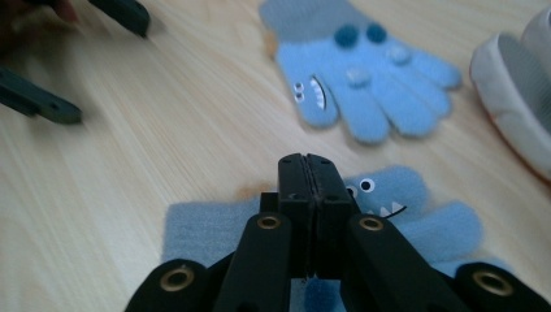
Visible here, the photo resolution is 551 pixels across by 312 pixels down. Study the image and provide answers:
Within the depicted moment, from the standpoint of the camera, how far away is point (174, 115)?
17.3cm

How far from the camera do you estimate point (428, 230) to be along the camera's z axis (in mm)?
123

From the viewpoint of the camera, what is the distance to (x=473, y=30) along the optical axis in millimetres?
174

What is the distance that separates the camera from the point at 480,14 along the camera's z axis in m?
0.180

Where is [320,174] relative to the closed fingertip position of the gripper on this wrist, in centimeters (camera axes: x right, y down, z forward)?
(0.6, -0.2, -1.9)

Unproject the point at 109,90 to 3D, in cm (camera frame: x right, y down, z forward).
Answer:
(-11.2, -4.5, 19.1)

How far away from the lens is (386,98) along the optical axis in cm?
15.1

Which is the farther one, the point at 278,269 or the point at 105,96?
the point at 105,96

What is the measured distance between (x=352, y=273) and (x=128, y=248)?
115 mm

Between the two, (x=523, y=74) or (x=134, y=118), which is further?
(x=134, y=118)

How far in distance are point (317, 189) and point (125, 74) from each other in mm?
174

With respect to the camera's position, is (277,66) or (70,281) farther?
(277,66)

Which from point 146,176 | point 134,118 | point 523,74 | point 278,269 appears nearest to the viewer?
point 278,269

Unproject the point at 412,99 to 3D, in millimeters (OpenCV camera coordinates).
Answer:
(73, -30, 149)

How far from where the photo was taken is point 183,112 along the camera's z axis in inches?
6.82

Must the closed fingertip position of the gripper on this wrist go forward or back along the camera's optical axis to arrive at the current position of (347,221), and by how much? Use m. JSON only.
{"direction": "back", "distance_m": 0.037}

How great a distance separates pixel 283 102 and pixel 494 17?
0.476ft

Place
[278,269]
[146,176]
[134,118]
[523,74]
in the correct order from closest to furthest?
[278,269]
[523,74]
[146,176]
[134,118]

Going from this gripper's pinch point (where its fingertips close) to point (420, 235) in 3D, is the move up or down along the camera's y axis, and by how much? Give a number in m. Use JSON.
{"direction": "down", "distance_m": 0.026}

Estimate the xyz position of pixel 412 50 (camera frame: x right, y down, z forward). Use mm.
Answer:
(81, -63, 164)

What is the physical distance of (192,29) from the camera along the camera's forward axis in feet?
0.686

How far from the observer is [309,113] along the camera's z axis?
15.6cm

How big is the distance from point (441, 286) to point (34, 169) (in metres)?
0.211

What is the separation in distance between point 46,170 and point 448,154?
225 mm

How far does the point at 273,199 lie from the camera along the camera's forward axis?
9.3cm

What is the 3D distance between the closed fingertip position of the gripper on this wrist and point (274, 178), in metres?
0.034

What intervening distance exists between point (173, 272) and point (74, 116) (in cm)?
15.2
